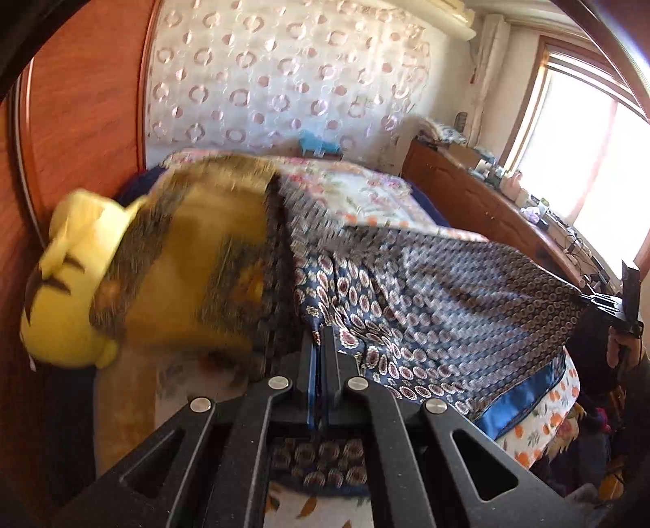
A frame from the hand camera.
(1) Say the depth of pixel (217,139). In centimetres, please.
Solution: About 159 cm
(2) what is distance between pixel (266,214) and pixel (422,96)
In centimetres, please.
Solution: About 220 cm
(3) Is pixel (422,96) nearer than 300 cm to the camera or not?
Solution: Yes
(4) If I'm looking through this camera, how far away is pixel (349,88)? In centimetres, please.
Solution: About 152 cm
